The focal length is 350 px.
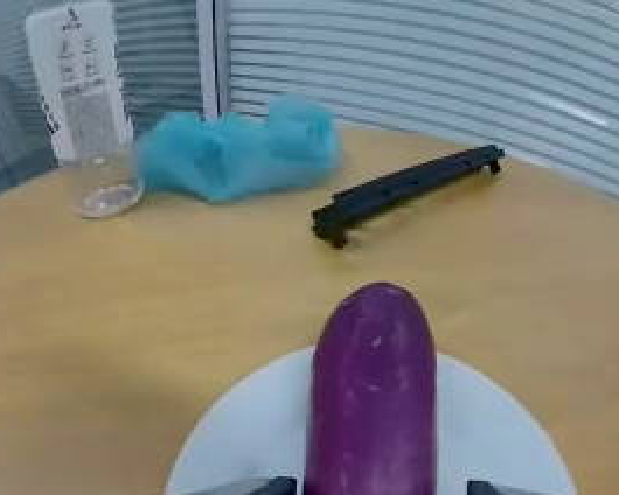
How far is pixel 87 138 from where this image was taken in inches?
9.96

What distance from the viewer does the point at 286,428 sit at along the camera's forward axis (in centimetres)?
13.1

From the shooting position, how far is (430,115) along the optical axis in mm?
522

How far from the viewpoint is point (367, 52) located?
1.713ft

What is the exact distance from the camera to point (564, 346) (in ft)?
0.565

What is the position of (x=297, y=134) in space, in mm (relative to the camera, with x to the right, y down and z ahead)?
(-12, -104, 329)

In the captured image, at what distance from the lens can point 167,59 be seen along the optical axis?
68.1cm

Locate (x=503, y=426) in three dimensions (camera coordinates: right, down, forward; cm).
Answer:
(8.3, 7.6, 12.4)

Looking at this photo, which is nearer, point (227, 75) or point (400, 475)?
point (400, 475)

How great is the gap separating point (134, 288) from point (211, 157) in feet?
0.466

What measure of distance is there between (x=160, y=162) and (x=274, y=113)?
0.371 ft

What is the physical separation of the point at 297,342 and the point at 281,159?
18.7 centimetres

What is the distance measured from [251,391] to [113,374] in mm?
78

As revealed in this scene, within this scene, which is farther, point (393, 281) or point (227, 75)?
point (227, 75)

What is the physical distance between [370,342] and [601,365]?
0.168m

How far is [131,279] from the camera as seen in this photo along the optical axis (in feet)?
0.747

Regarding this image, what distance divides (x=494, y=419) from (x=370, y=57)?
0.544 meters

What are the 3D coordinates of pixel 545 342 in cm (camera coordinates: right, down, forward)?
(14.1, 5.4, 17.6)

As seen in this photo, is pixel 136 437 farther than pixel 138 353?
No

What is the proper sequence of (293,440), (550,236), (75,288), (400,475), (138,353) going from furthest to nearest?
(550,236)
(75,288)
(138,353)
(293,440)
(400,475)

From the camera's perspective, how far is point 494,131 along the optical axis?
48.4 centimetres

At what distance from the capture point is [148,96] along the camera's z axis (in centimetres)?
75.0

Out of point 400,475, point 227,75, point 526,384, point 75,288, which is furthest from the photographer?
point 227,75
